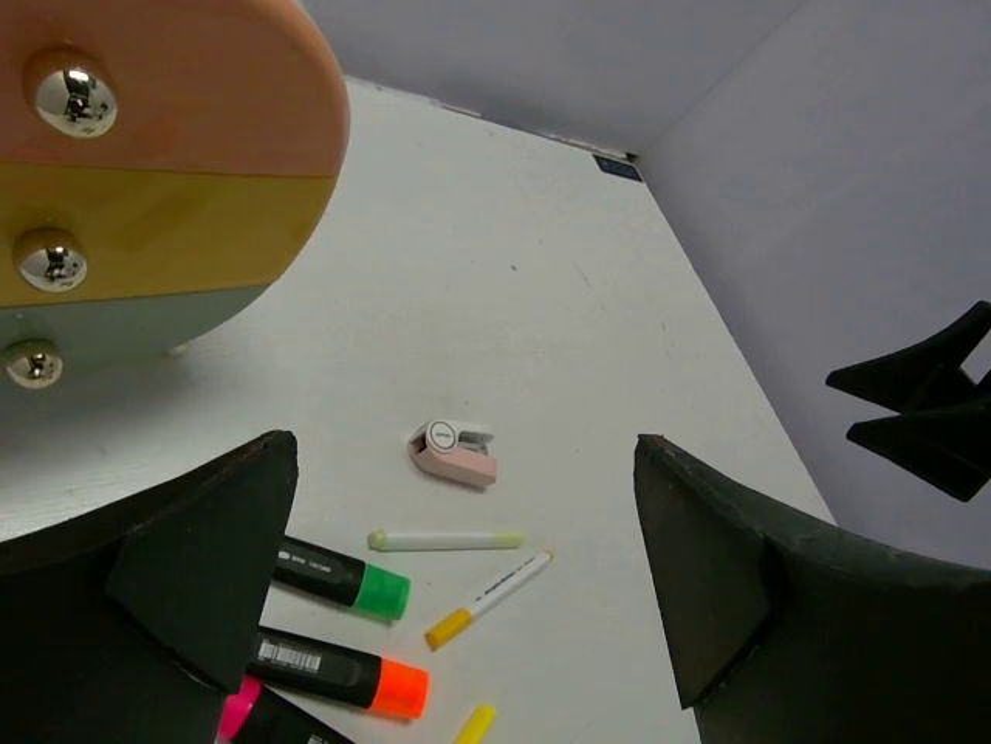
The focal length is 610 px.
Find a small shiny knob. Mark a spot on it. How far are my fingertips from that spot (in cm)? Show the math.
Where the fingertips would meet: pixel (461, 446), depth ≈ 14.9 cm
Small shiny knob: pixel (33, 363), depth ≈ 26.3 cm
Forward = object depth − fingertip depth = 26.3 − 14.9 = 11.4 cm
Right of the fingertips ≈ -19.1 cm
Down from the fingertips ≈ -2.3 cm
Straight-line distance = √(forward² + right² + down²) = √(11.4² + (-19.1)² + (-2.3)²) = 22.4 cm
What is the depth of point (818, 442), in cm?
81.9
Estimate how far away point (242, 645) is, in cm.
11.7
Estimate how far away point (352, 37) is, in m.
0.60
